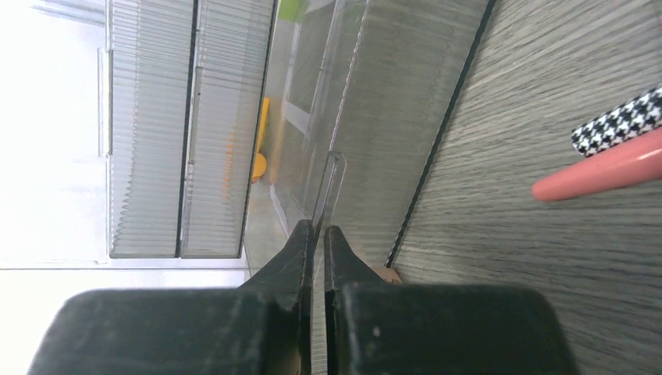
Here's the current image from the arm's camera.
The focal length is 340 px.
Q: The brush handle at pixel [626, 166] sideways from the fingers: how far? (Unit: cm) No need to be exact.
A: 7 right
